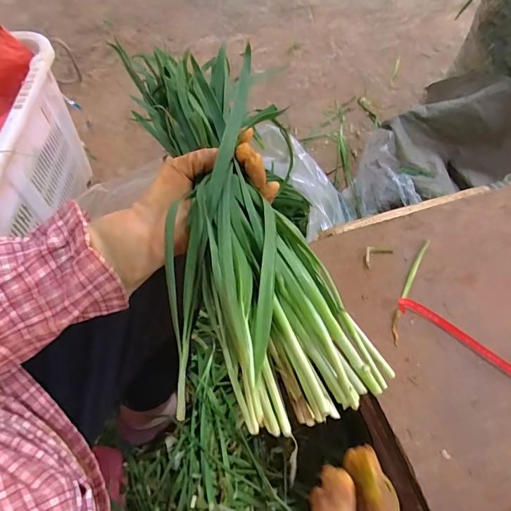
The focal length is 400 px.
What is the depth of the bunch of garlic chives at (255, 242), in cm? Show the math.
Opposite edges: (223, 49), (290, 436)
Physical size ≈ 35.6 cm
Apparent size = √((290 - 223)² + (436 - 49)²) = 393 px
Depth = focal length × physical size / apparent size = 400 × 35.6 / 393 = 36.2 cm
